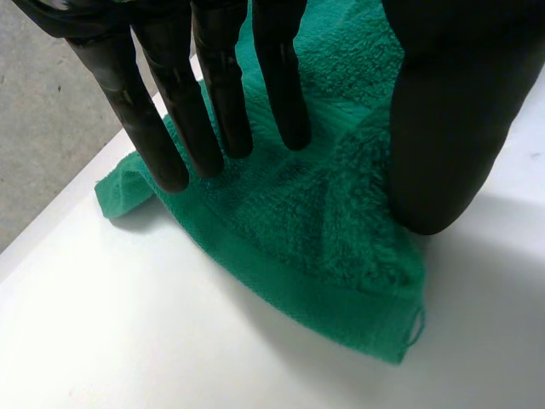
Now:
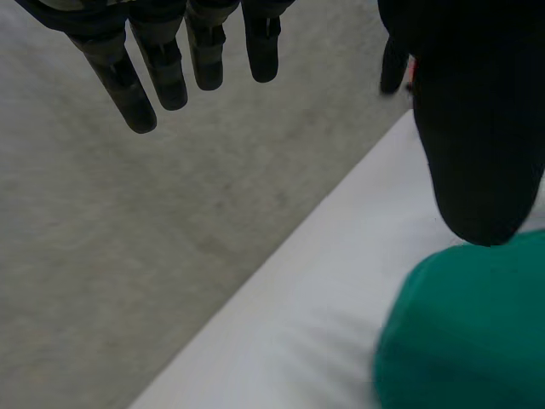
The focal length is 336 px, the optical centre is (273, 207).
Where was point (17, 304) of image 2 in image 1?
out of view
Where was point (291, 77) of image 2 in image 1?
out of view
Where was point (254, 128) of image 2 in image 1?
out of view
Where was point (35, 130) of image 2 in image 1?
out of view
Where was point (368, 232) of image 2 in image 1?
out of view
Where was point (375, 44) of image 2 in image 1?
out of view
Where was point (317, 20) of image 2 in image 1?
out of view
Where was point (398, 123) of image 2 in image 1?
out of view
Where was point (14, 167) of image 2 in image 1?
out of view
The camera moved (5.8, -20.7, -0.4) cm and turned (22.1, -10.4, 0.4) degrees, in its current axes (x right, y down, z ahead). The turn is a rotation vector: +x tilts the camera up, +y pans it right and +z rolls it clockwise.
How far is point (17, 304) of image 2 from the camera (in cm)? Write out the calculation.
Same point in image 1: out of view, so can't triangulate
Depth ≈ 53.1 cm
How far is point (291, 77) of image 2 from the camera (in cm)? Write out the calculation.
Same point in image 1: out of view, so can't triangulate
Depth ≈ 75.4 cm
